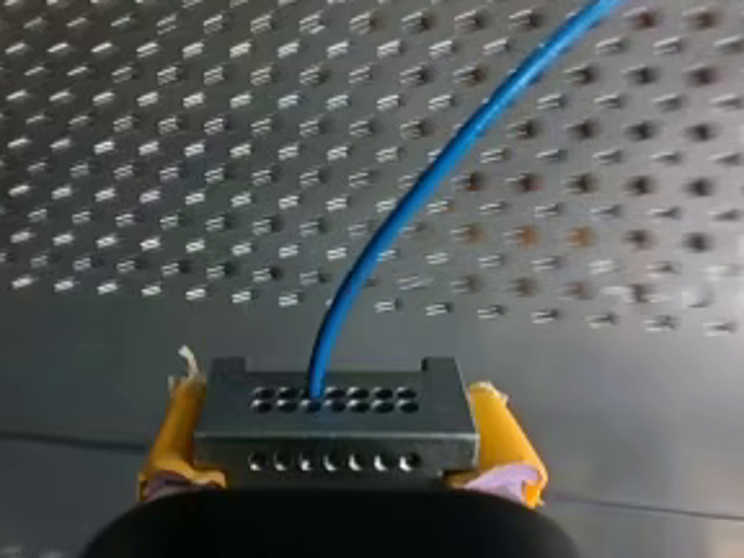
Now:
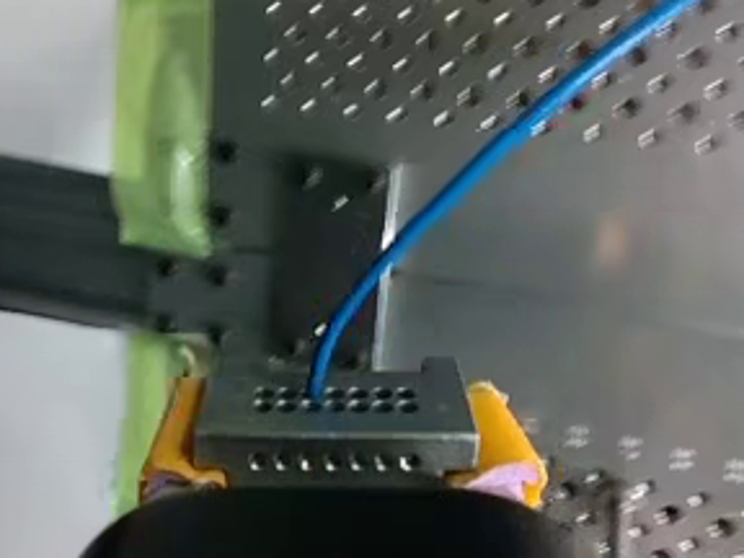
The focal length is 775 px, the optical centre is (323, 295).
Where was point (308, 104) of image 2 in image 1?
out of view
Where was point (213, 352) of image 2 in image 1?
out of view
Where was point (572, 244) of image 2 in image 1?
[18, 383]
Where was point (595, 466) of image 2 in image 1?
out of view
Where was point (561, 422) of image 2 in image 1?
[32, 550]
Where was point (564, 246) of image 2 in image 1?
[12, 386]
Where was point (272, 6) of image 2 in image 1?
out of view
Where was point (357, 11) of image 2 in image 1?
out of view
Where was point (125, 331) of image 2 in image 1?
out of view
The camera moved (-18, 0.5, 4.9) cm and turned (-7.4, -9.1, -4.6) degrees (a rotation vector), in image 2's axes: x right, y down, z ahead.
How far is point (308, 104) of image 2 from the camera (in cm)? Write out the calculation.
In image 1: out of view, so can't triangulate
Depth ≈ 34.5 cm
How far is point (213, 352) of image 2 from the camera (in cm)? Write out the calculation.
In image 1: out of view, so can't triangulate
Depth ≈ 38.5 cm
